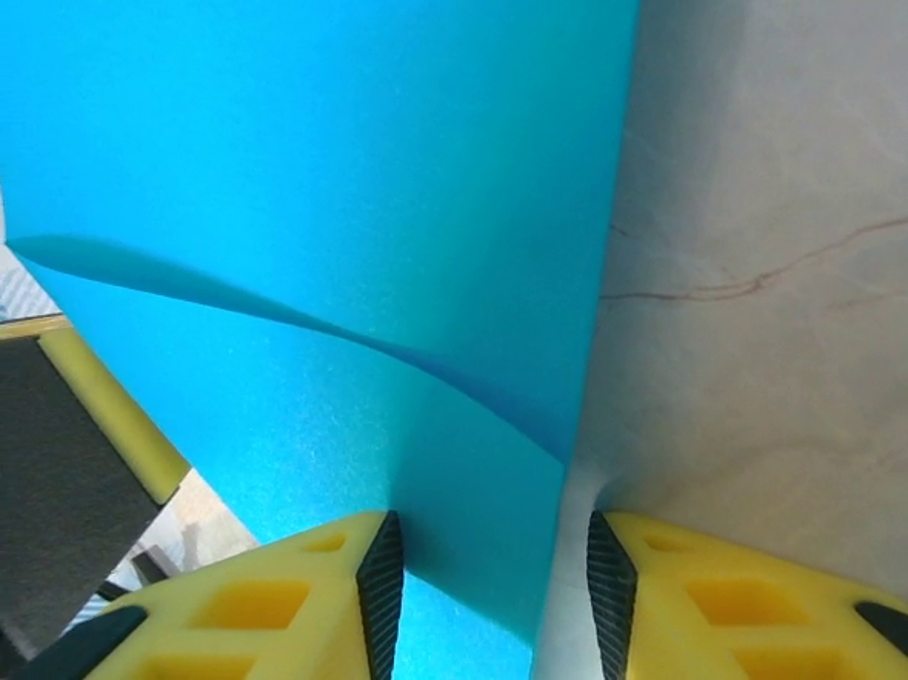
Query: fingertips to the teal sheet at (310, 173), forward component along the approach axis only?
Result: 0.012 meters.
Query: How far to the side of the end effector does the teal sheet at (310, 173) lie?
A: left: 0.025 meters
B: right: 0.025 meters
Result: A
Query: Looking through the gripper camera, what's the vertical distance between the gripper's aim line and the teal sheet at (310, 173)?
A: up: 0.054 meters
B: down: 0.054 meters
Result: A
